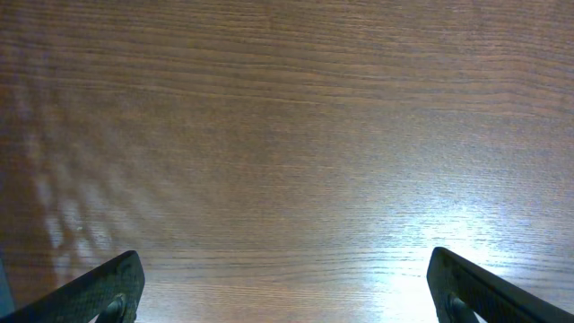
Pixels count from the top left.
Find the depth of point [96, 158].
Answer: 24.2 cm.
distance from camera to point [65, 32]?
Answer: 21.5 cm.
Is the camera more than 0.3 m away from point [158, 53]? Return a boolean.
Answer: False
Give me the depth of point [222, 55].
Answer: 22.1 cm.
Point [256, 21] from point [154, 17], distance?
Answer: 7.5 cm.
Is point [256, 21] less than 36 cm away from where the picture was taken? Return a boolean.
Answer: True
